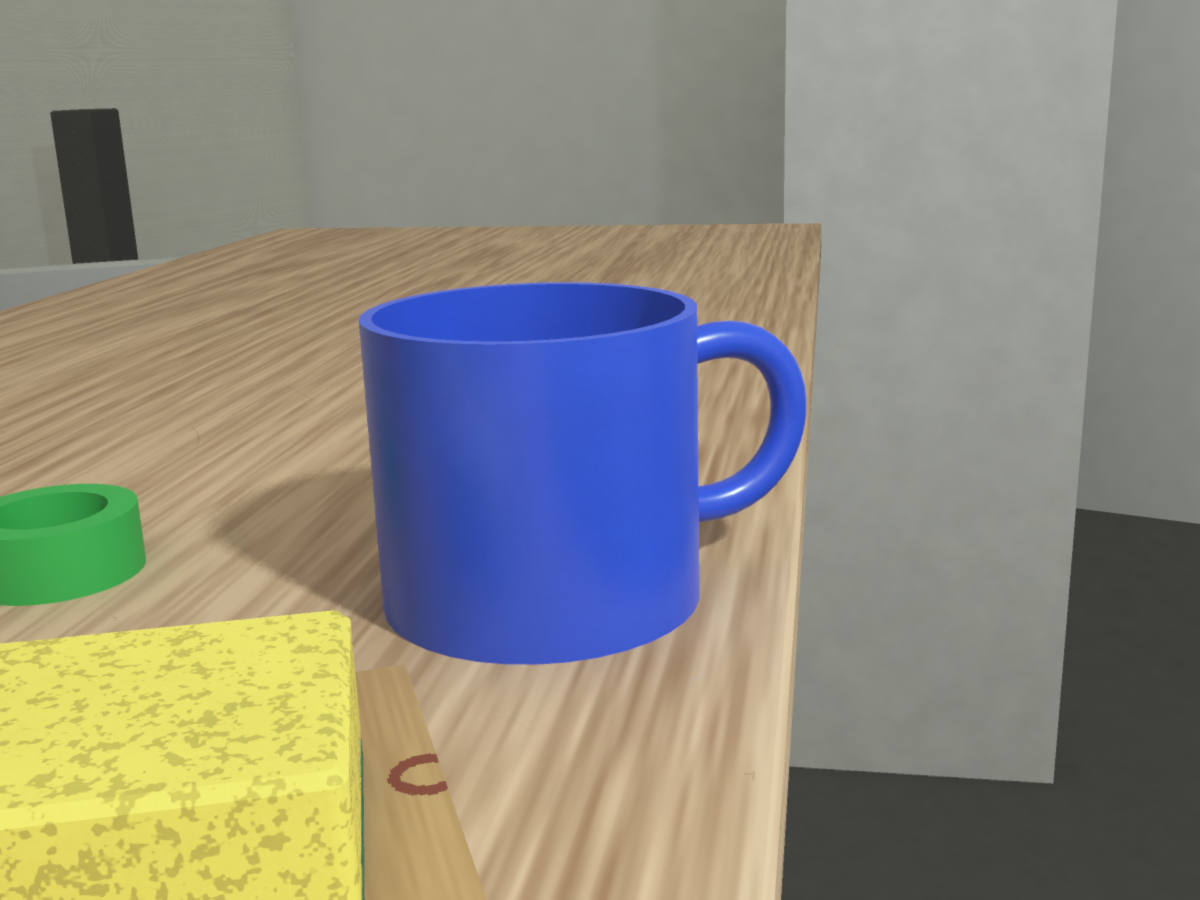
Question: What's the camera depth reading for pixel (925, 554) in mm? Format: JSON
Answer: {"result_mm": 1868}

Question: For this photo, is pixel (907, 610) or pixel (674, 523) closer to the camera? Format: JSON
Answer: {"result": "pixel (674, 523)"}

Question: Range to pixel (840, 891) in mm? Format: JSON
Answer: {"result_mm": 1705}

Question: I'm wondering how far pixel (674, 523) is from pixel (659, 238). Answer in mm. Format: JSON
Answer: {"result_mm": 768}

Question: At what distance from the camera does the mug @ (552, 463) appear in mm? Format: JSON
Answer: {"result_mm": 284}

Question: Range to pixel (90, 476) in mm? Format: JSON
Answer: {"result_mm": 453}

